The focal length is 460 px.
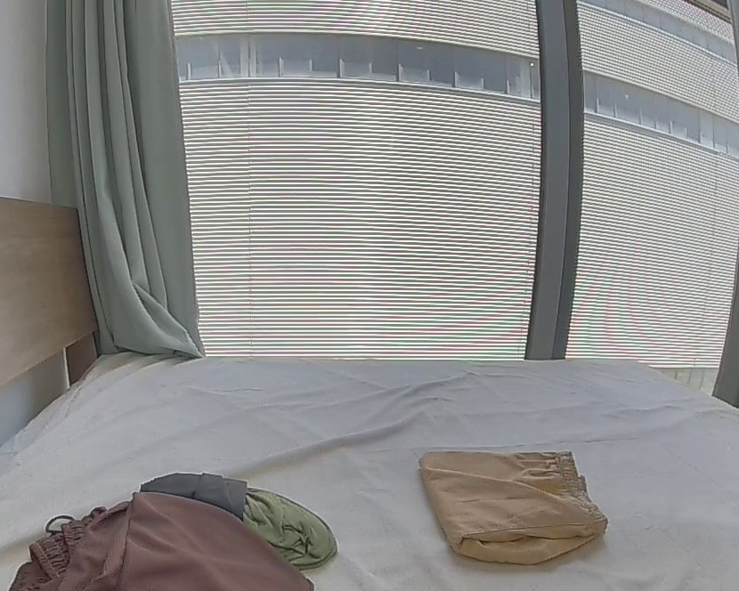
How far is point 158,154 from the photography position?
1.249m

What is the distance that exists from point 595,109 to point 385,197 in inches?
35.38

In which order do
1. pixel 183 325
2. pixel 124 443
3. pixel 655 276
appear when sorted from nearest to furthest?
1. pixel 124 443
2. pixel 183 325
3. pixel 655 276

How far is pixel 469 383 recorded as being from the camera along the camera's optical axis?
130.6 centimetres

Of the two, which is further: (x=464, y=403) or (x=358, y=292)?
(x=358, y=292)

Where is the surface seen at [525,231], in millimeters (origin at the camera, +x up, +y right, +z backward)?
(247, 591, -1785)

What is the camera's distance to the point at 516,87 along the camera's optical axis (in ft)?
5.633

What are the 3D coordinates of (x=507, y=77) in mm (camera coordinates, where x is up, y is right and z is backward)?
(806, 529, -1702)

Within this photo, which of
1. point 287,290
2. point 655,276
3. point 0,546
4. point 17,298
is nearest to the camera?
point 0,546

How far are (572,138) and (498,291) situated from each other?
61.4cm

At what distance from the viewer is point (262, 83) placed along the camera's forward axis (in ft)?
4.745

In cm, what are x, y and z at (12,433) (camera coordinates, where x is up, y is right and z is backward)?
(-27.3, -75.0, -75.5)

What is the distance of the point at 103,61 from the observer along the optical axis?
1.157 m

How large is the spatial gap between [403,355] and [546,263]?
0.657 m

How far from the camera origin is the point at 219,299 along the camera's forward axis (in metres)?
1.459

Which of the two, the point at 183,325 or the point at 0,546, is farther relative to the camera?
the point at 183,325

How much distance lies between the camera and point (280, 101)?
1.469 metres

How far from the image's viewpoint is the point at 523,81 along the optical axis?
1.724 m

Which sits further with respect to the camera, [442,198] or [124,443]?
[442,198]

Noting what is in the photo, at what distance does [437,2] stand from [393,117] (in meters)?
0.491

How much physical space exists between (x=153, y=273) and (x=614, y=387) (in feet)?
4.695

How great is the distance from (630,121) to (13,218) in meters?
2.092

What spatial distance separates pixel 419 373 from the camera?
1.361m
